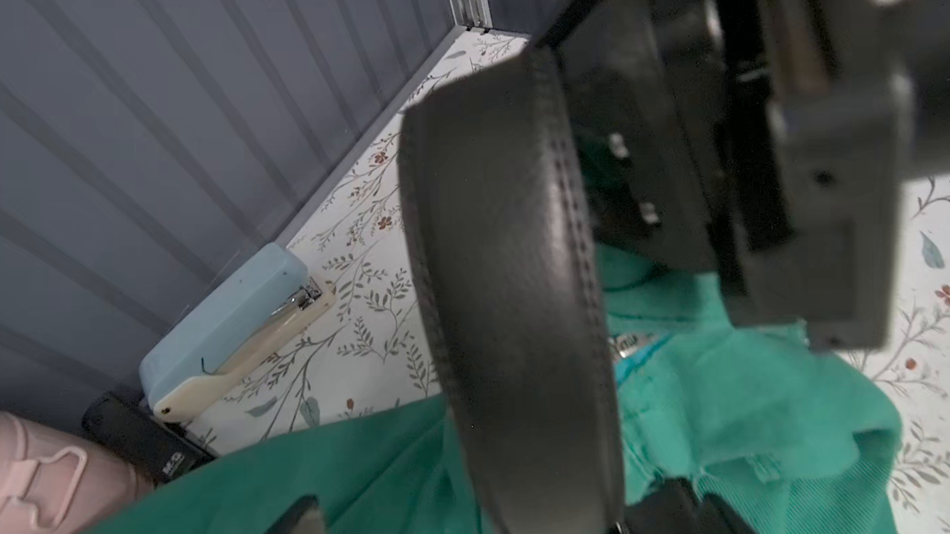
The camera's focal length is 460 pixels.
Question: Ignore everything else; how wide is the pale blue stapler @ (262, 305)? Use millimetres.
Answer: 64 mm

